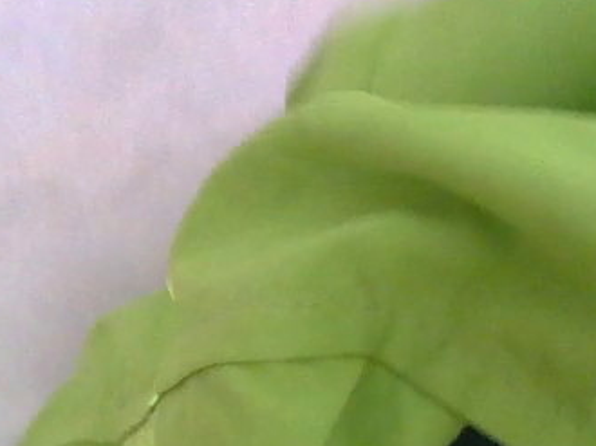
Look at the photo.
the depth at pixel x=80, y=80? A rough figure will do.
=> ~33 cm
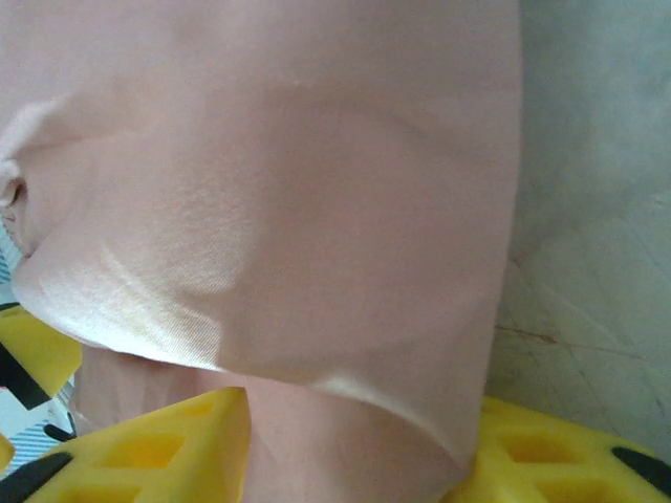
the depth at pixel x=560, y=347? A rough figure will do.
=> ~8 cm
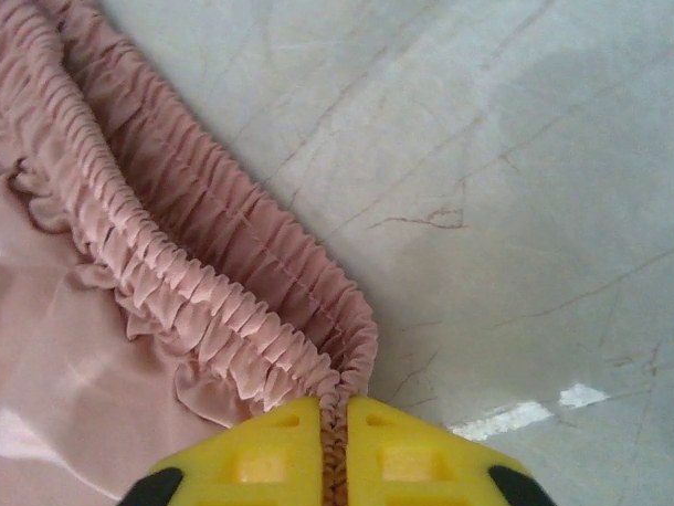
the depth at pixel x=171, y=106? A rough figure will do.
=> ~11 cm
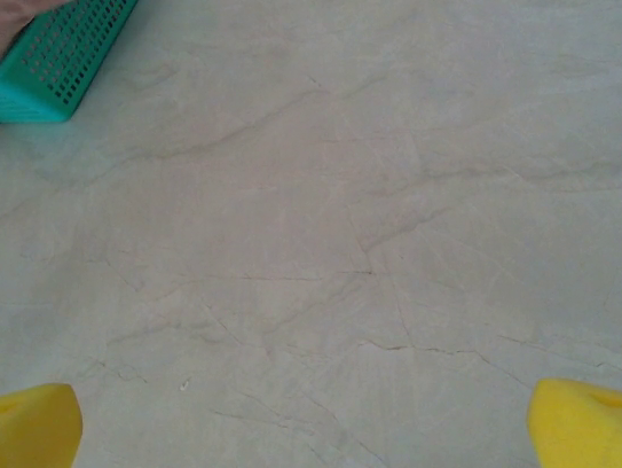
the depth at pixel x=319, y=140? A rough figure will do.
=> ~38 cm
